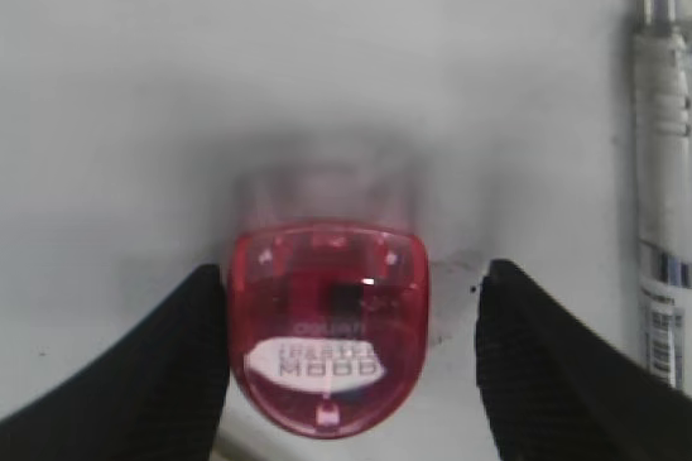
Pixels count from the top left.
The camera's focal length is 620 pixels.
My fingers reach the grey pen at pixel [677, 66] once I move 57 mm right, 42 mm up and 3 mm forward.
